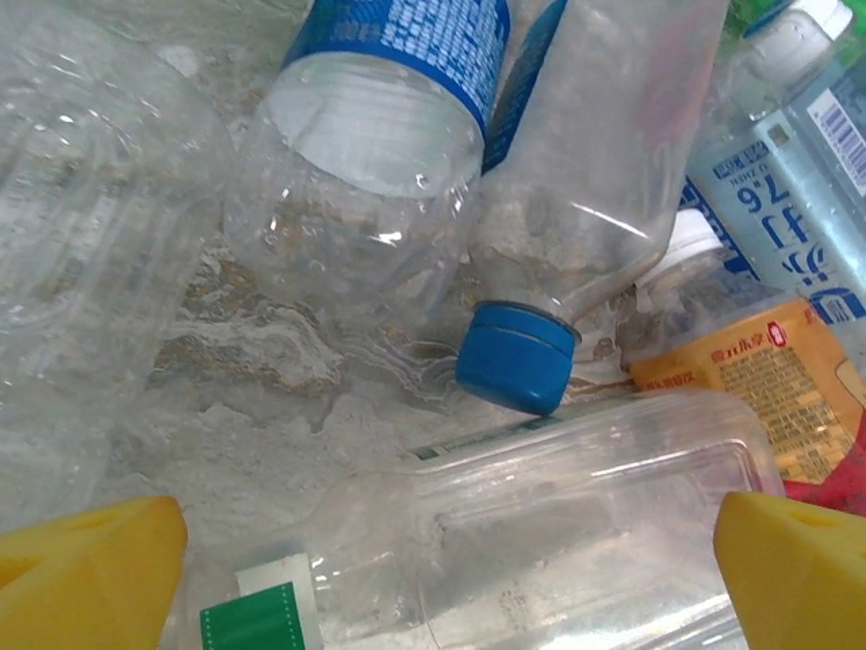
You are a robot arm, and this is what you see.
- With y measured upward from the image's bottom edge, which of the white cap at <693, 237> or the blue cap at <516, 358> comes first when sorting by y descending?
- The white cap
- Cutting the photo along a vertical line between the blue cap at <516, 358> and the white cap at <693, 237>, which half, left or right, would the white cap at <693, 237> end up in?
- Right
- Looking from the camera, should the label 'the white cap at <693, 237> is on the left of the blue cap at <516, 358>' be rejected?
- Yes
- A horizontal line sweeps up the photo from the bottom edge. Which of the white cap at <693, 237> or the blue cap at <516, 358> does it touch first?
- The blue cap
